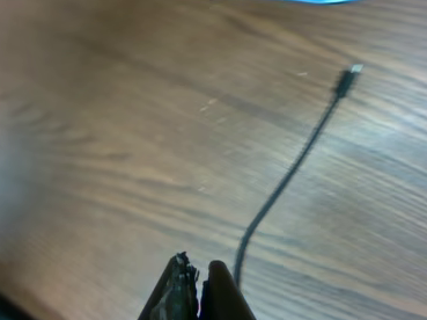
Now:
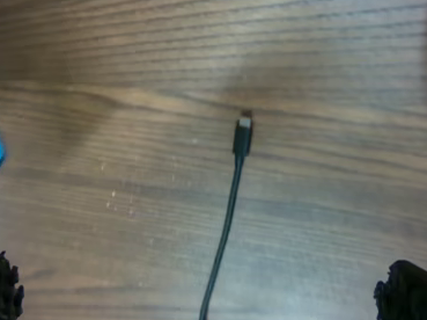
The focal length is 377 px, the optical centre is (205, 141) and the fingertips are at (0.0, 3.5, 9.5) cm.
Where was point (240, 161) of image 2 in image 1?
[335, 100]
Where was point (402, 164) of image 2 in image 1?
out of view
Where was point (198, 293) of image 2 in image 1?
[251, 212]
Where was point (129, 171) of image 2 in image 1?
[233, 85]
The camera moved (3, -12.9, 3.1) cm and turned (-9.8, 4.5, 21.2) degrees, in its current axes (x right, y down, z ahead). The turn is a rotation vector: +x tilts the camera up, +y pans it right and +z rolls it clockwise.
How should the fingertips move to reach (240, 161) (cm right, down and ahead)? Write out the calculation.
In image 1: (335, 100)
Lens distortion: small
Without the rotation = (335, 100) rotated by (9.8, -4.5, -21.2) degrees = (272, -5)
Parallax in y = -5 − 161 = -166 px
Pixels from centre = -5 − 141 = -146 px
Depth = (focal length × move down − pixels from centre × move ahead) ÷ parallax = (377 × (-12.9) − (-146) × 3.1) ÷ (-166) = (-4863.3 − (-452.6)) ÷ (-166) = -4410.7 ÷ (-166) = 26.6 cm
Right of the camera = (x − centre x) × depth ÷ focal length = (240 − 205) × 26.6 ÷ 377 = 2.5 cm
Down from the camera = (y − centre y) × depth ÷ focal length = (161 − 141) × 26.6 ÷ 377 = 1.4 cm
From the fingertips = (right, down, depth) − fingertips = (2.5, 1.4, 26.6) − (0.0, 3.5, 9.5) = (2.5, -2.1, 17.1) cm
Between the fingers? no
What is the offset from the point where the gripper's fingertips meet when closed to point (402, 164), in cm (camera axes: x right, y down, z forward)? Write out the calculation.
In image 1: out of view, so can't triangulate
Depth by eye ≈ 24.3 cm
Right of the camera = (x − centre x) × depth ÷ focal length = (402 − 205) × 24.3 ÷ 377 = 12.7 cm
Down from the camera = (y − centre y) × depth ÷ focal length = (164 − 141) × 24.3 ÷ 377 = 1.5 cm
From the fingertips = (right, down, depth) − fingertips = (12.7, 1.5, 24.3) − (0.0, 3.5, 9.5) = (12.7, -2.0, 14.8) cm
Between the fingers? no
